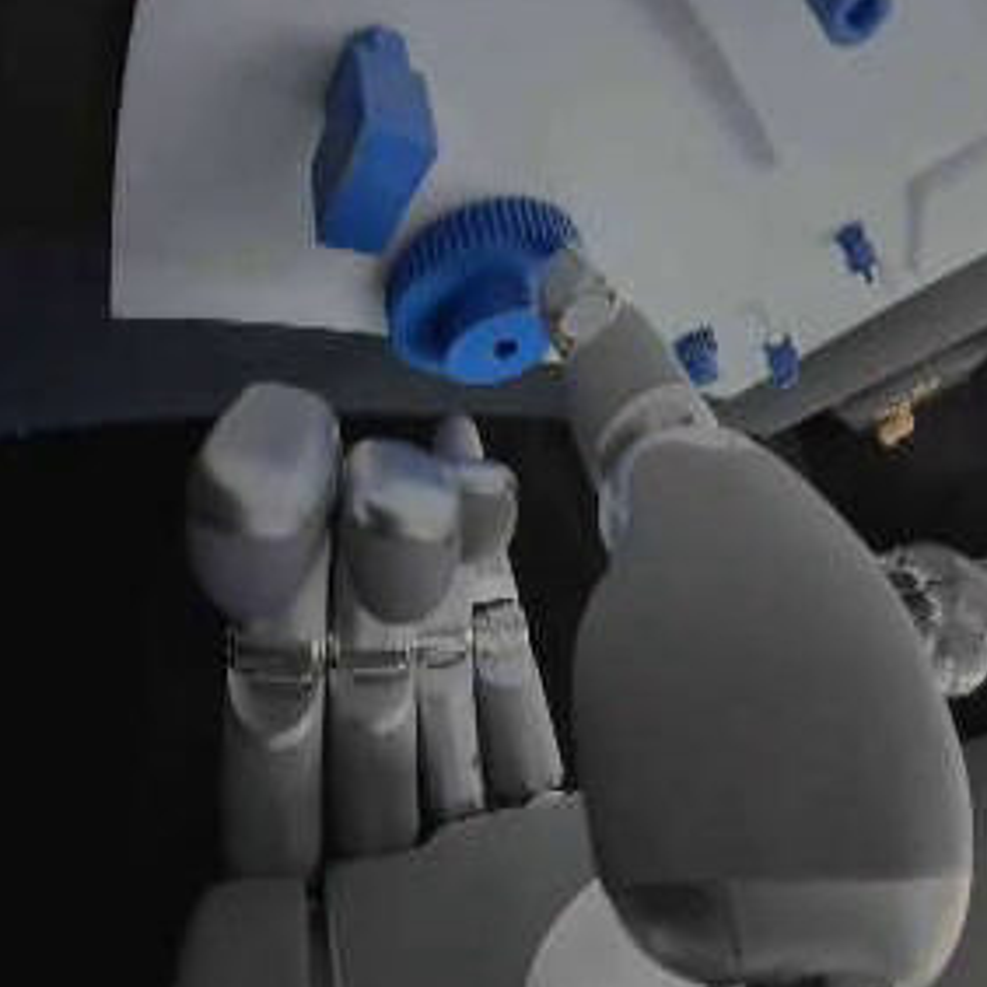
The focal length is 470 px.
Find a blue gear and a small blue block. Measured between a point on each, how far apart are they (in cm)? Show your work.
Blue gear: pixel (463, 299), depth ~ 11.7 cm
Small blue block: pixel (376, 145), depth ~ 5.6 cm
Difference across the image ~ 0.4 cm
Depth difference = 11.7 - 5.6 = 6.1 cm
Straight-line distance = sqrt(difference across the image**2 + depth difference**2) = sqrt(0.4**2 + 6.1**2) = 6.1 cm
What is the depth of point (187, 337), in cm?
11.1
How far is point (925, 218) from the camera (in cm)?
16.1
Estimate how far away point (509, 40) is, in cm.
7.1
